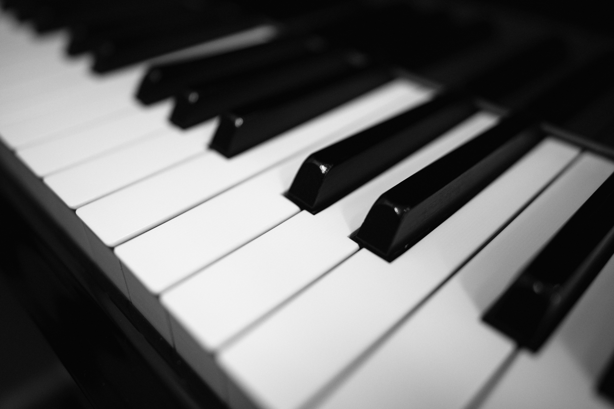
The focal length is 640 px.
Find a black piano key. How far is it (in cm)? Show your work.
Pixel: (261, 86)
Edge pixels: (171, 116), (364, 55)
Size in the image = √((364 − 171)² + (116 − 55)²) = 202 px
True size ≈ 8.3 cm
Distance from the camera = focal length × true size / size in the image = 640 × 8.3 / 202 = 26.3 cm
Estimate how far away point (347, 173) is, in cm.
20.8
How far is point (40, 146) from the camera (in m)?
0.234
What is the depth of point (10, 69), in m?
0.287
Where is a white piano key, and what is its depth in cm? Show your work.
Pixel: (234, 170)
Edge pixels: (89, 226), (428, 89)
Size in the image = √((428 − 89)² + (226 − 89)²) = 366 px
True size ≈ 12.6 cm
Distance from the camera = focal length × true size / size in the image = 640 × 12.6 / 366 = 22.0 cm
